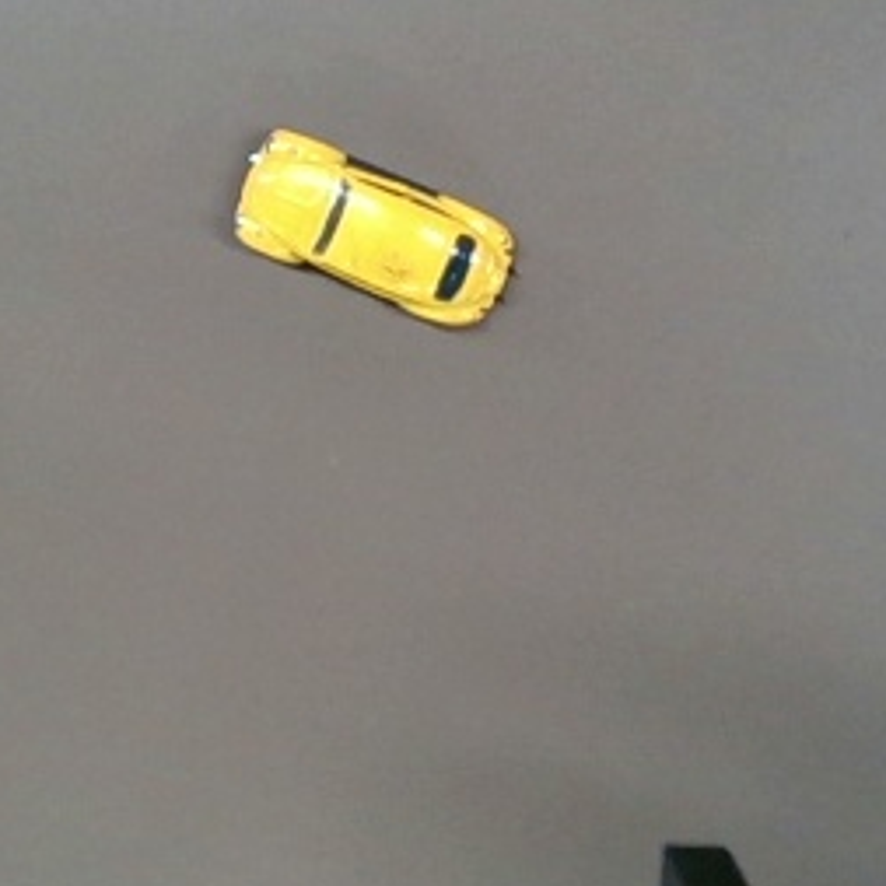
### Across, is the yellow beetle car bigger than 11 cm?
Nope

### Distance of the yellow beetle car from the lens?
The photo places the yellow beetle car at a depth of 50.1 cm.

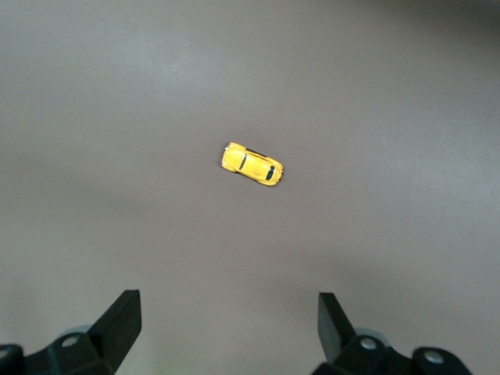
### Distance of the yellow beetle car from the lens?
The photo places the yellow beetle car at a depth of 50.9 cm.

